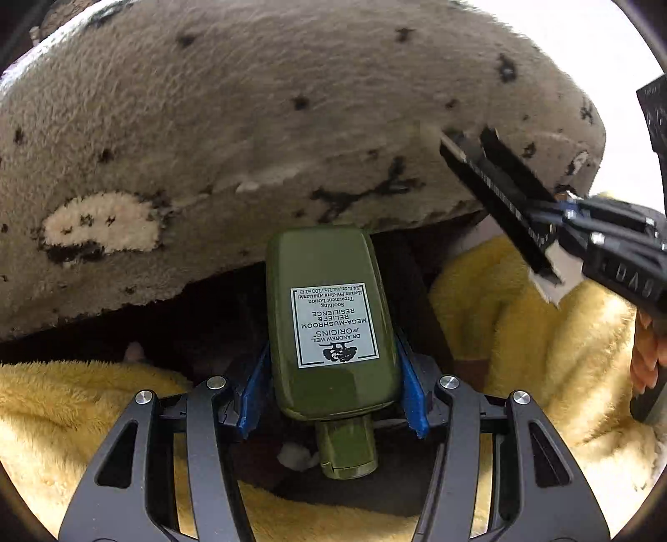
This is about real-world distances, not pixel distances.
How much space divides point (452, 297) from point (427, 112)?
0.939ft

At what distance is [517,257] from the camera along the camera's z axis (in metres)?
0.268

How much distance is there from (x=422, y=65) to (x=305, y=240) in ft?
0.381

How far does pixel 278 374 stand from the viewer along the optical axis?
0.083 meters

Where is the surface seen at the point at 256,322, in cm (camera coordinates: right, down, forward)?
(-7.6, 5.3, 23.7)

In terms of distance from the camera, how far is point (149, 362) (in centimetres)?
31.8

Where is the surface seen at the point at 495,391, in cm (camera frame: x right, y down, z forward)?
(17.7, 13.5, 21.8)

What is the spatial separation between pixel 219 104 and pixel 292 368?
11.2 cm

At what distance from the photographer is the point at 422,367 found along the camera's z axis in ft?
0.275

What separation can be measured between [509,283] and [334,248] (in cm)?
26.7

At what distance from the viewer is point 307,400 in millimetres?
79

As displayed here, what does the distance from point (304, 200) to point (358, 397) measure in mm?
128

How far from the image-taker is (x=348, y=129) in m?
0.128

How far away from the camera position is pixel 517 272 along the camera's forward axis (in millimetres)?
255

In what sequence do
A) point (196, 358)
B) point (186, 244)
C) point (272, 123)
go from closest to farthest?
point (272, 123) → point (186, 244) → point (196, 358)

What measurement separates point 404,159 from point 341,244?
9.9 centimetres

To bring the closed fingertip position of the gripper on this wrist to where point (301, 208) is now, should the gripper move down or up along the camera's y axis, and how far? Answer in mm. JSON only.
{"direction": "up", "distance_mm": 76}

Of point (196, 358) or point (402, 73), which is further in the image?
point (196, 358)

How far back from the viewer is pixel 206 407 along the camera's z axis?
0.060 m

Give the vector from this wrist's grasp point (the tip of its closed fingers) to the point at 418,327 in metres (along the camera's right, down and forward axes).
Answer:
(0.094, 0.031, 0.139)

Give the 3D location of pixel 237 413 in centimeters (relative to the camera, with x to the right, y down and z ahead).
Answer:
(-2.9, 4.4, 6.5)

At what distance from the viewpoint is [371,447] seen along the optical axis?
7.9cm

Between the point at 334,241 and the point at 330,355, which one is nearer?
the point at 330,355

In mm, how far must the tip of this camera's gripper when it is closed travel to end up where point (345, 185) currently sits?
101

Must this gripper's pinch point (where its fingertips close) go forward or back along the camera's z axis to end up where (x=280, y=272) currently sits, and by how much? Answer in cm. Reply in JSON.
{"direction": "back", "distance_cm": 3.2}

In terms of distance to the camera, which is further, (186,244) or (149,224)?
(186,244)

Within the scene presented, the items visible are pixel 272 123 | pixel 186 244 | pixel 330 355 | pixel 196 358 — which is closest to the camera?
pixel 330 355
